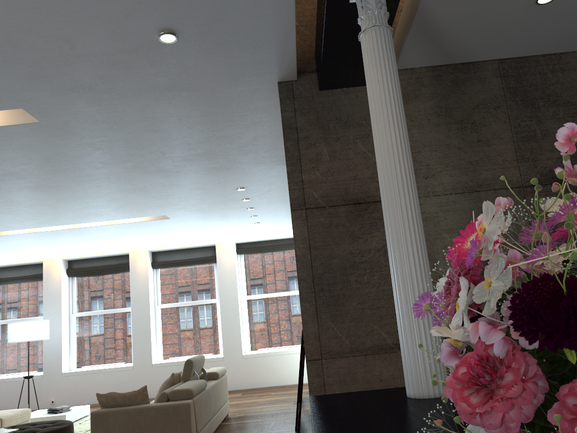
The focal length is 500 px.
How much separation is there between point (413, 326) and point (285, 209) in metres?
5.92

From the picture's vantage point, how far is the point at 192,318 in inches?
418

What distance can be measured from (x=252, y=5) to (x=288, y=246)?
323 inches

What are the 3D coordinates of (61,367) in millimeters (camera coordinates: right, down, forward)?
(-4623, 3076, 10160)

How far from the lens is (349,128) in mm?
3565

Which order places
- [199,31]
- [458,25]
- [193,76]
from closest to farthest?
[199,31] < [458,25] < [193,76]

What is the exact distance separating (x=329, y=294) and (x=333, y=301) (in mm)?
60

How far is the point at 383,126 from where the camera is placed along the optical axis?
2258 millimetres

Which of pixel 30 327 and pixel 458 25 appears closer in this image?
pixel 458 25

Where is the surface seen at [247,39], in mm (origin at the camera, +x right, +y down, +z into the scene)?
(-254, -1085, 3068)

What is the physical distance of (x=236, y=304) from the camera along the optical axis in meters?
10.3

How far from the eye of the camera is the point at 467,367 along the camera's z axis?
19.7 inches

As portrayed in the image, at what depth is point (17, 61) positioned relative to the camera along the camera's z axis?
3052mm

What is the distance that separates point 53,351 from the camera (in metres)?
10.2

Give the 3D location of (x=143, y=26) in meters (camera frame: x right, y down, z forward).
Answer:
(-0.82, -1.08, 2.83)

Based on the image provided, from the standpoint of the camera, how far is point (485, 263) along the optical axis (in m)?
3.35

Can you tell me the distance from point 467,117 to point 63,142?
3.35 metres

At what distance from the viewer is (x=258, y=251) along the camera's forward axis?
10.8 meters

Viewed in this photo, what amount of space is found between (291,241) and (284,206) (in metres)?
3.21

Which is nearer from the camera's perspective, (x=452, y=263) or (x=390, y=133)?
(x=452, y=263)

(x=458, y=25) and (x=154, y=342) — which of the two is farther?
(x=154, y=342)

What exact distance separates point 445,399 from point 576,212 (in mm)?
288

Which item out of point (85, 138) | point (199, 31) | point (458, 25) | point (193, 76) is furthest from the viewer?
point (85, 138)
